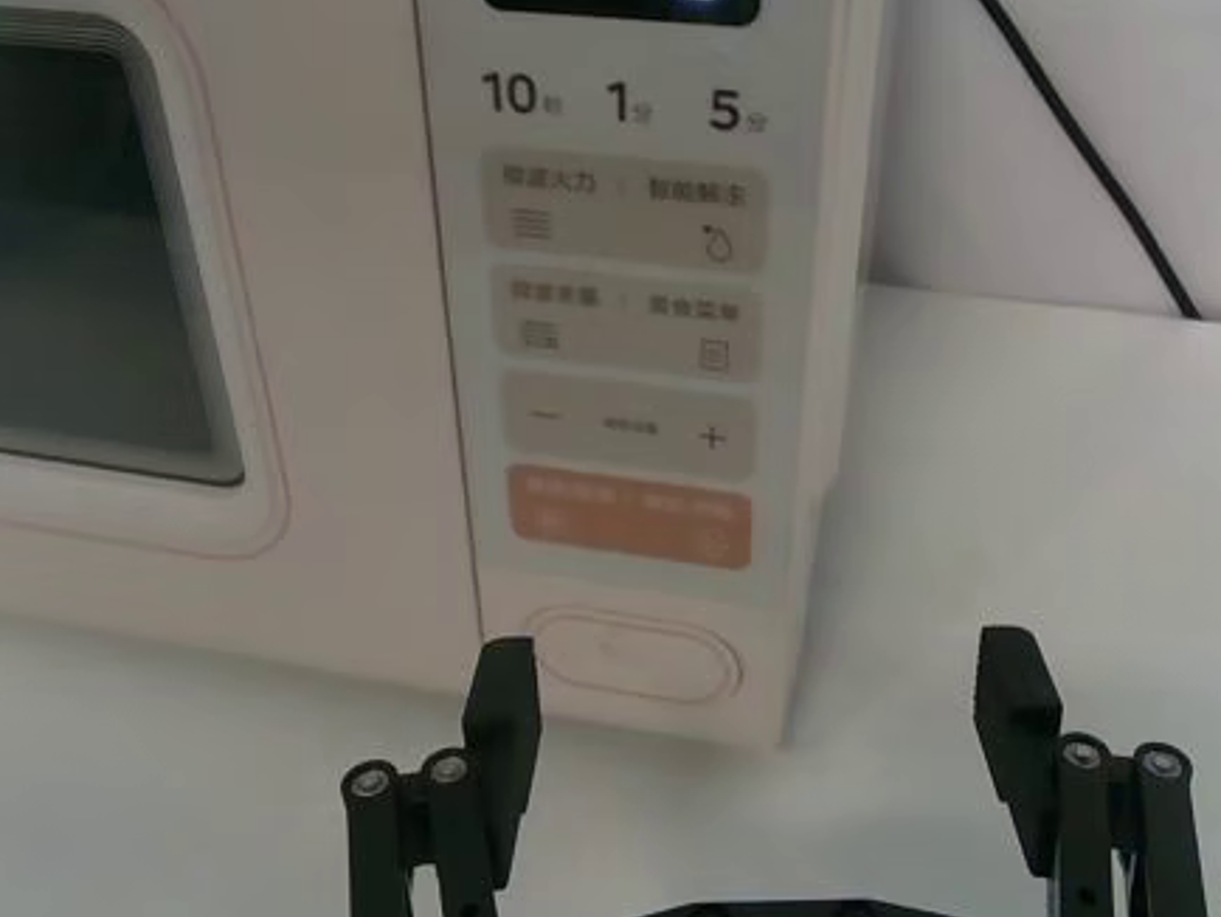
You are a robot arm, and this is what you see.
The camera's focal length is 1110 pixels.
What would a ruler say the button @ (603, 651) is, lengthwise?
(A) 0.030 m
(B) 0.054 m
(B)
